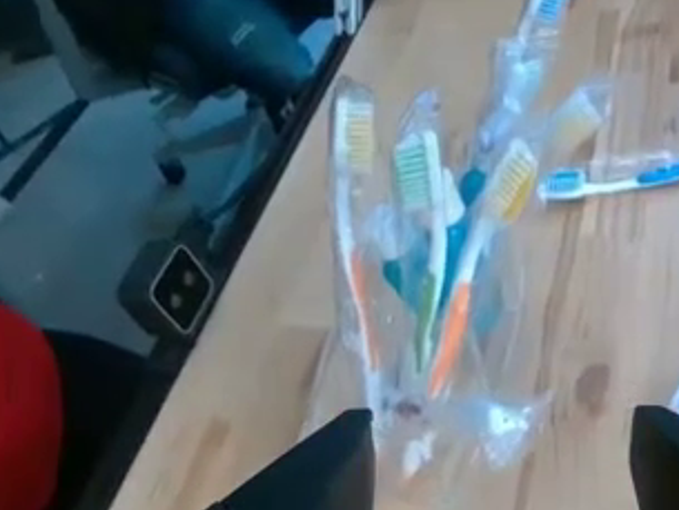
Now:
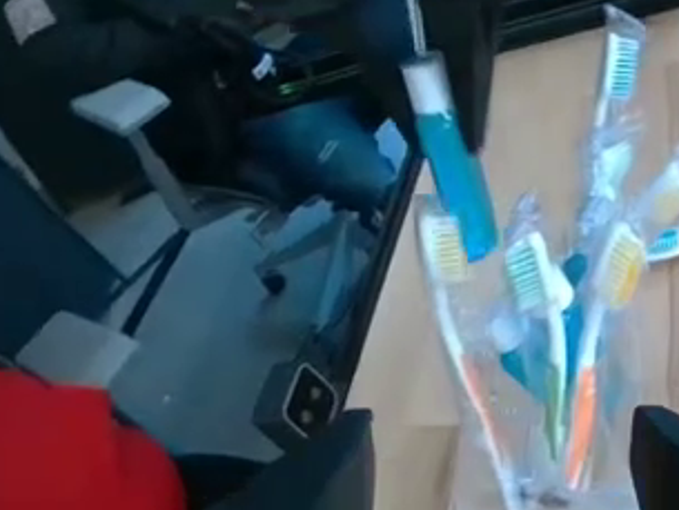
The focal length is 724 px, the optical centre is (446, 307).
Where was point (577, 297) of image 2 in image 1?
[467, 214]
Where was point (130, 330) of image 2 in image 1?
[9, 195]
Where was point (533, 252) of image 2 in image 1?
[424, 151]
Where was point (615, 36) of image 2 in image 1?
out of view
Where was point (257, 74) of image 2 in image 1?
out of view
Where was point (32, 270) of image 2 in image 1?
out of view
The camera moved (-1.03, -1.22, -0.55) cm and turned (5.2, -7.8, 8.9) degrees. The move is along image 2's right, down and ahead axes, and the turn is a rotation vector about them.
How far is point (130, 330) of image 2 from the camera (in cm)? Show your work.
Same point in image 1: (9, 195)
Lens distortion: small
Corrected for the turn = (9, 195) rotated by (-5.2, 7.8, -8.9) degrees = (130, 323)
Parallax in y = 323 - 330 = -7 px, too small to triangulate
Estimated depth ≈ 216.9 cm
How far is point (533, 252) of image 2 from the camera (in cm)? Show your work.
Same point in image 1: (424, 151)
Lens distortion: small
Corrected for the turn = (424, 151) rotated by (-5.2, 7.8, -8.9) degrees = (504, 216)
Parallax in y = 216 - 252 = -36 px
Pixels from centre = 216 - 307 = -91 px
Depth = (focal length × move down - pixels from centre × move ahead) / parallax = (724 × (-1.22) - (-91) × (-0.55)) / (-36) = (-883.28 - 50.05) / (-36) = -933.33 / (-36) = 25.9 cm
